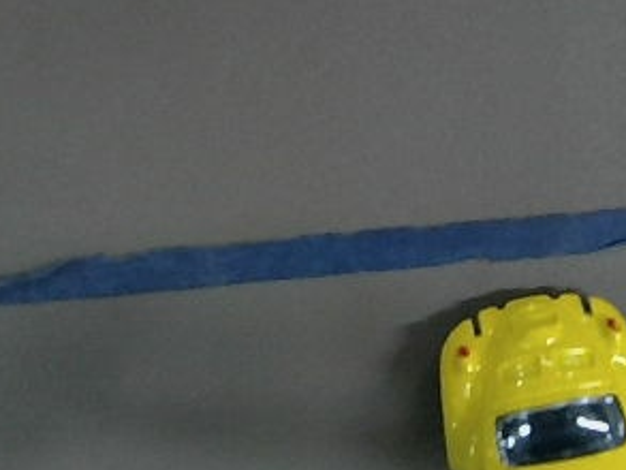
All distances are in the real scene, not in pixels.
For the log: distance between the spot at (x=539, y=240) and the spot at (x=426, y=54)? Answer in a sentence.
The straight-line distance between the spot at (x=539, y=240) and the spot at (x=426, y=54) is 4.9 cm.
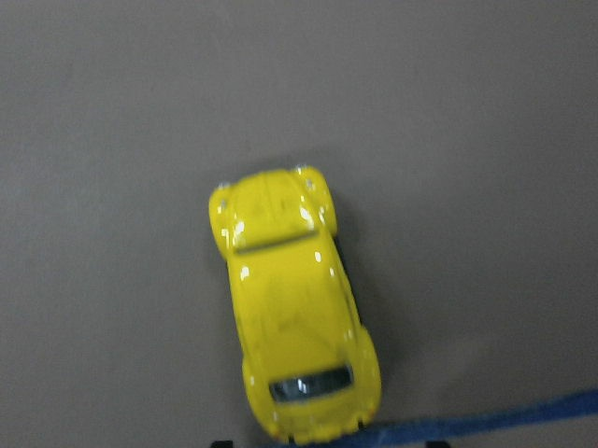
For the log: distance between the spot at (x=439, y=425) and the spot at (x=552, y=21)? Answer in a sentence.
The straight-line distance between the spot at (x=439, y=425) and the spot at (x=552, y=21) is 19.1 cm.
